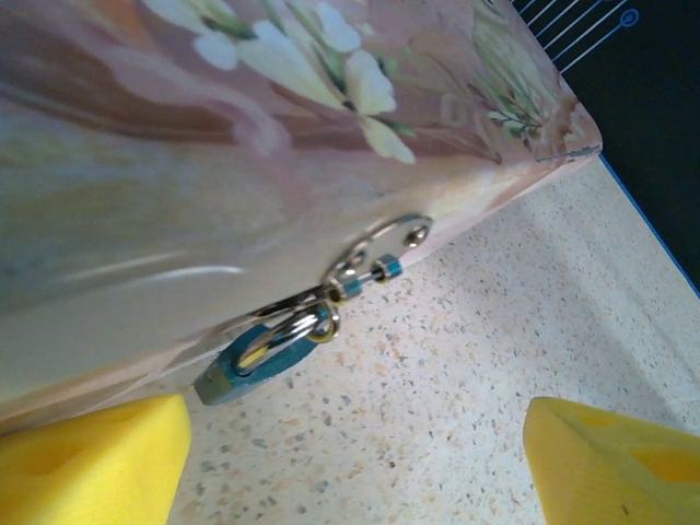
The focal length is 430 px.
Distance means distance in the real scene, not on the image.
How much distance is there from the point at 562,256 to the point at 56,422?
0.30 metres

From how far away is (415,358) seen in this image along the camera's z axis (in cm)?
16.5

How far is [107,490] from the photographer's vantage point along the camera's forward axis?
65mm

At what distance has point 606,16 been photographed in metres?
0.48

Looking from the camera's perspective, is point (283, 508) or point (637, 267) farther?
point (637, 267)

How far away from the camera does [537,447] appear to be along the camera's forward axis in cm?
8.8

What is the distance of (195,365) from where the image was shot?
11.4cm

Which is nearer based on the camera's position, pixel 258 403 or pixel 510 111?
pixel 510 111

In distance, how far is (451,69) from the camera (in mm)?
90

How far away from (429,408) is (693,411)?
27.6 centimetres

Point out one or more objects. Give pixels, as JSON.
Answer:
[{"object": "box", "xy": [165, 164]}]

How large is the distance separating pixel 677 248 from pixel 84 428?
62.6cm

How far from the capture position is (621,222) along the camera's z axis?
0.41 metres

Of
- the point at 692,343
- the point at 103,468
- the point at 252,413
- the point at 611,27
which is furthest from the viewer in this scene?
the point at 611,27

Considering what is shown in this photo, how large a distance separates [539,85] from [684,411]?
0.982ft

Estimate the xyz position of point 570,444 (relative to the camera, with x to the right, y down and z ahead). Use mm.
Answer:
(39, 32, 75)

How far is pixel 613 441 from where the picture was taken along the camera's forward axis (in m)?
0.07

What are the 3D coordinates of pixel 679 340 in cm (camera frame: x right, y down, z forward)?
(28.3, 6.8, 36.1)
